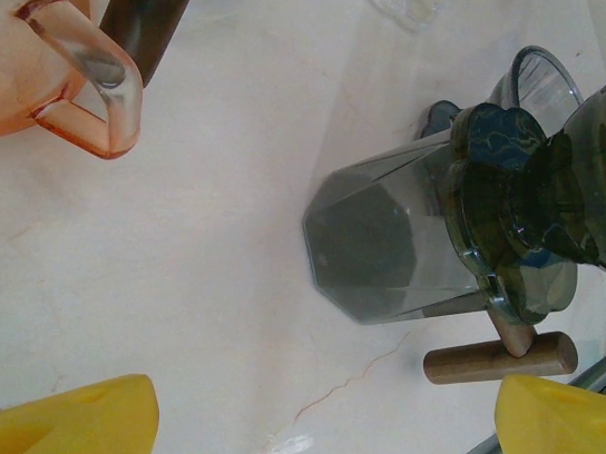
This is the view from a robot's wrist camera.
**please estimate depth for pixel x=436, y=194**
6.6in

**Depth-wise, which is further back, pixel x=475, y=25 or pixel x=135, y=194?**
pixel x=475, y=25

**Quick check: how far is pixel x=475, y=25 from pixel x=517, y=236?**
12.3in

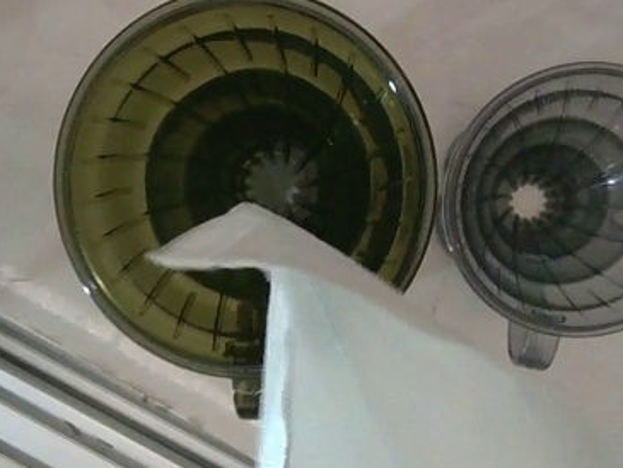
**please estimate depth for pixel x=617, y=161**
11.8in

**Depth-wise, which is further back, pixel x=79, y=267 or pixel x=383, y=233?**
pixel x=79, y=267

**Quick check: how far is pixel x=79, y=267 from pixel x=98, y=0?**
8.4in

